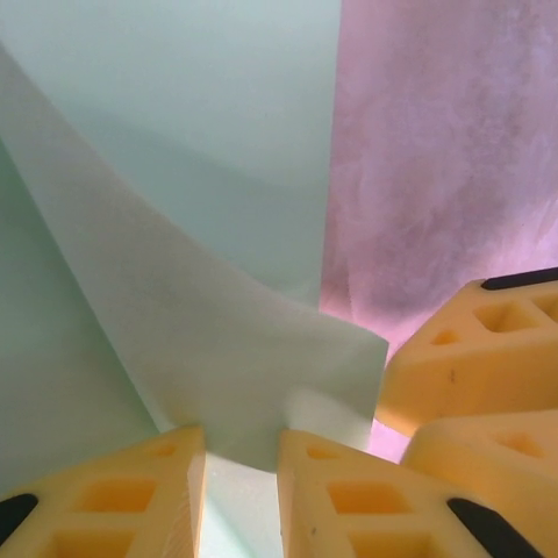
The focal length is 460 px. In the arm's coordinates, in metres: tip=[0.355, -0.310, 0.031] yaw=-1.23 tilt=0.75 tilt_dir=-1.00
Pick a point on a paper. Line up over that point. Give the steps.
Paper: at (219, 353)
Going straight down, the gripper lands at: (228, 440)
Error right in the picture ~ 0.000 m
Error up in the picture ~ 0.018 m
Picture right, in the arm's axes = (cos(yaw), sin(yaw)) = (cos(-1.23), sin(-1.23)) = (0.334, -0.942)
Picture up, in the arm's axes = (-sin(yaw), cos(yaw)) = (0.942, 0.334)
Move = error right * picture right + error up * picture up = 0.000 * (0.334, -0.942) + 0.018 * (0.942, 0.334) = (0.017, 0.006) m
Goal = tip + move = (0.355, -0.310) + (0.017, 0.006) = (0.372, -0.304) m
Distance to move = sqrt(0.017**2 + 0.006**2) = 0.018 m
Lined up before the move (within 0.02 m)? 0.018 < 0.02, so yes
